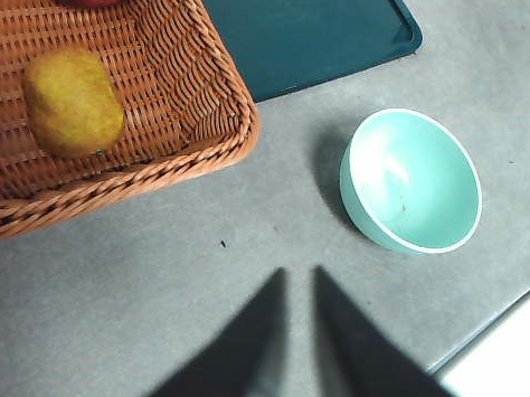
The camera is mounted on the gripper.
Prompt: Are my fingertips within 300 mm of the yellowish fruit?
[a] Yes [b] No
Response: [a]

